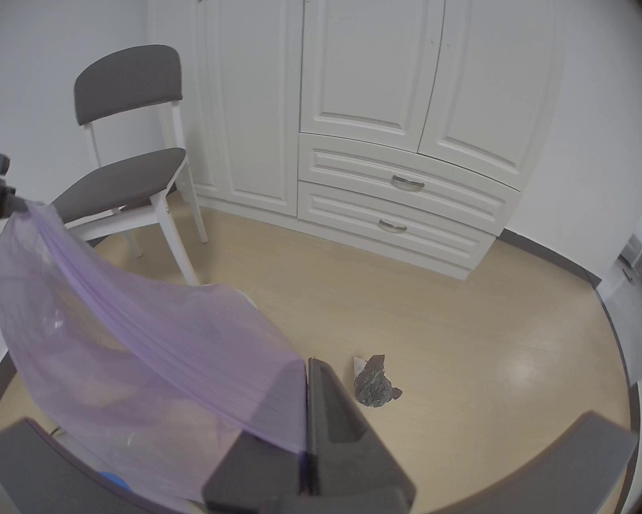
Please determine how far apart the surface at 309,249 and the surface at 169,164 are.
Approximately 61.2 centimetres.
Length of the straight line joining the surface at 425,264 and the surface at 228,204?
99.1 centimetres
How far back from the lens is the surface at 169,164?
Its depth is about 41.1 centimetres.
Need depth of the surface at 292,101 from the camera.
It's about 58.5 centimetres away.
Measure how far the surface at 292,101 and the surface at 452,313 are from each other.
~94.4 centimetres
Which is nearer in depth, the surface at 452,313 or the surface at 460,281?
That's the surface at 452,313.
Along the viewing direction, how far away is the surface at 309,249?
About 88.3 centimetres from the camera.
